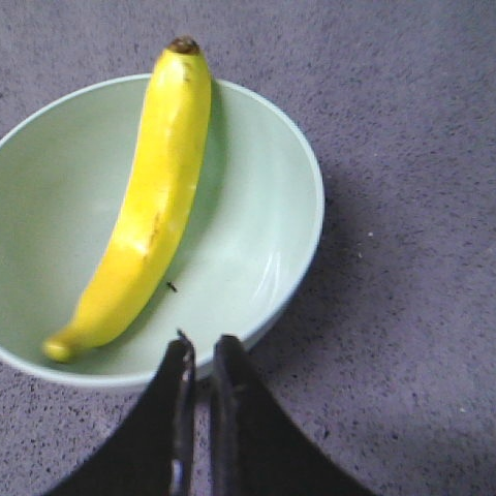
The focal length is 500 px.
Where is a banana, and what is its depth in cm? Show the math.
Position in the image: (166, 164)
Opposite edges: (89, 347), (205, 58)
Size in the image = √((205 - 89)² + (347 - 58)²) = 311 px
Actual size ≈ 17.8 cm
Depth = focal length × actual size / size in the image = 500 × 17.8 / 311 = 28.6 cm
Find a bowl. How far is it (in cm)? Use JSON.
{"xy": [36, 217], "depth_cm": 33.0}
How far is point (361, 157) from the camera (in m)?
0.381
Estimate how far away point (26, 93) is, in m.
0.487
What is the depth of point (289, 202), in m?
0.291
